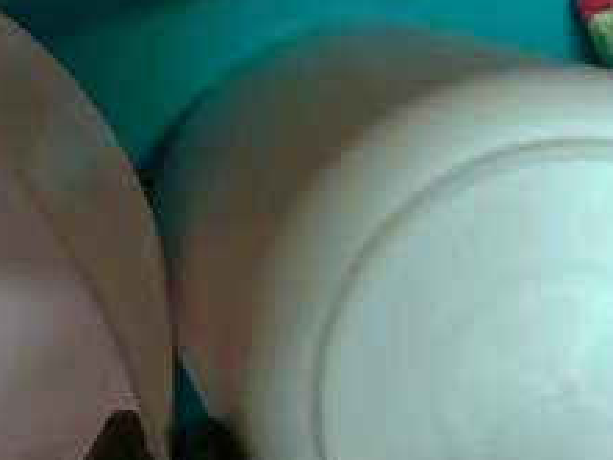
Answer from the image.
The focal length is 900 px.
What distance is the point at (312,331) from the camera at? About 81 mm
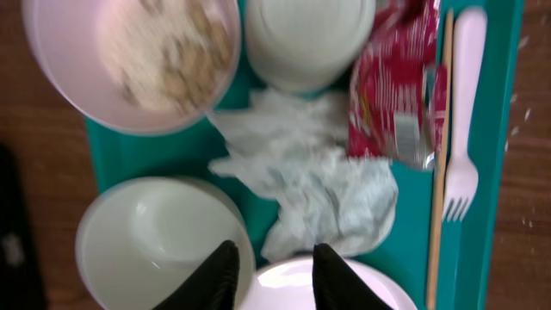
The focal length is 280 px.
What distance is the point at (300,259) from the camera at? About 218 mm
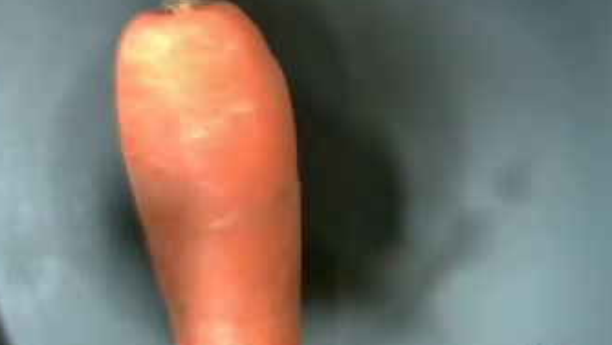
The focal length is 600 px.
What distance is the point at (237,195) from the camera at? About 95 mm
